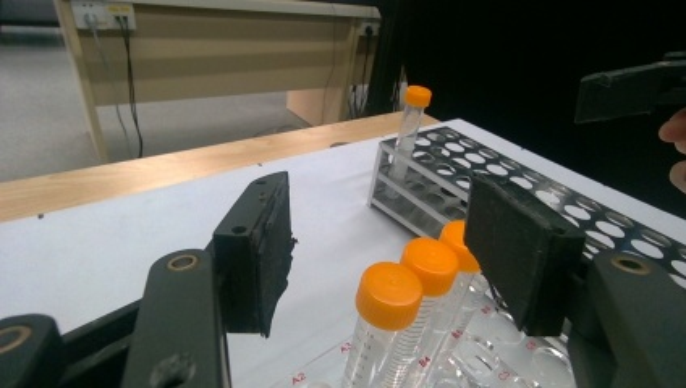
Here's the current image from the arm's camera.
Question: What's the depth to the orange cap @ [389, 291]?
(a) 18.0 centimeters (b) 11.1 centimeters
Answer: (b)

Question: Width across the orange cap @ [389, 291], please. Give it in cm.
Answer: 1.9 centimeters

